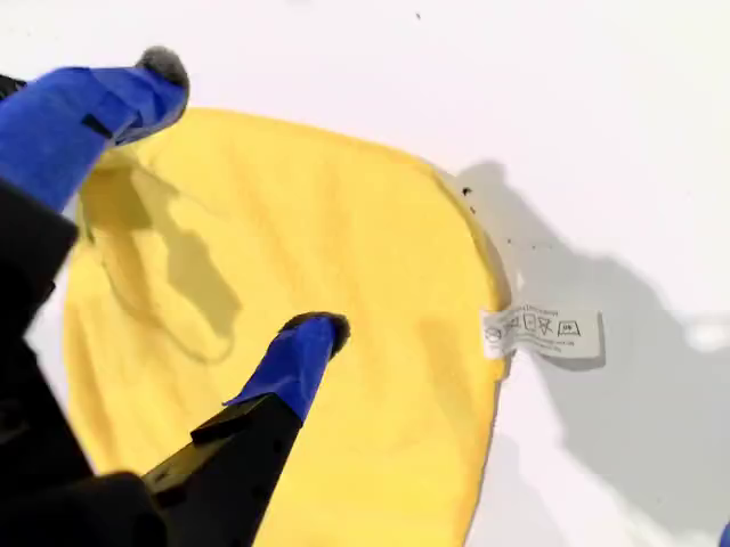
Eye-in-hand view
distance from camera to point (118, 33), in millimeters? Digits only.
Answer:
302
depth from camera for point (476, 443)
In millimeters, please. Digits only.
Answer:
231
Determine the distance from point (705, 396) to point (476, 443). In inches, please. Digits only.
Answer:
4
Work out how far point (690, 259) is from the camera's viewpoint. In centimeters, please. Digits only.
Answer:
18
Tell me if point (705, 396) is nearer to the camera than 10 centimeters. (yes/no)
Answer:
No.
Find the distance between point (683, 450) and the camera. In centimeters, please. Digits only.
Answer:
19
